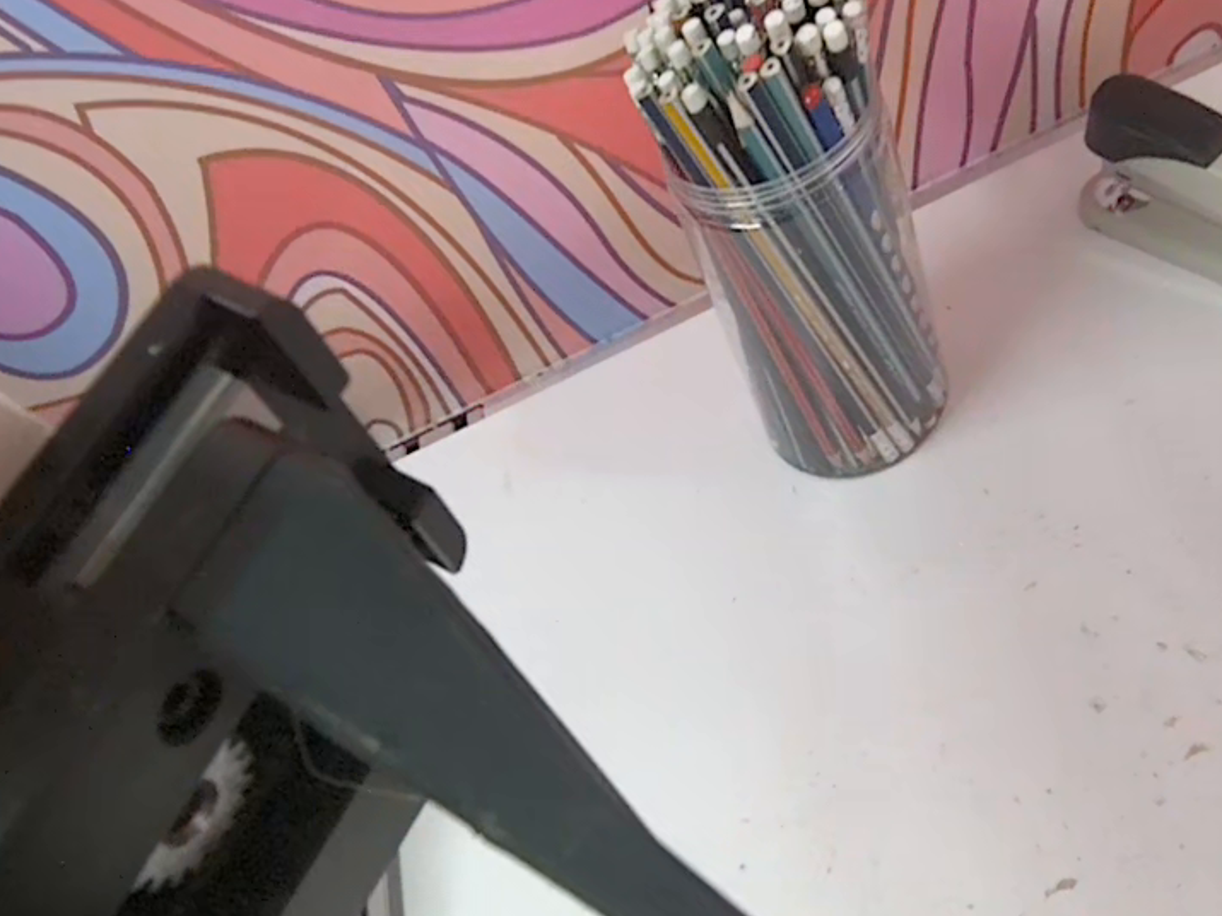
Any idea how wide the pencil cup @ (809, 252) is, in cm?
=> Just about 7.8 centimetres.
